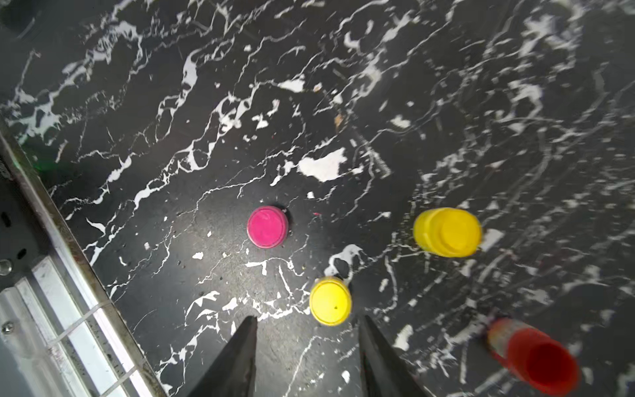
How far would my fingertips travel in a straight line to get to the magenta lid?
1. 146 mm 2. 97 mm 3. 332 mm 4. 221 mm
2
